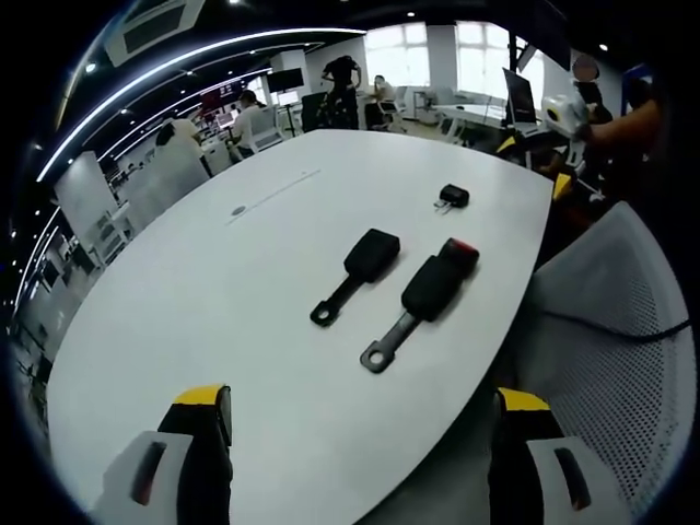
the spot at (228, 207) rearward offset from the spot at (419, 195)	10.0 centimeters
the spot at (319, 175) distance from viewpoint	56.9 centimeters
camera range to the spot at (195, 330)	28.6 centimeters
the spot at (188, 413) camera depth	6.2 centimeters
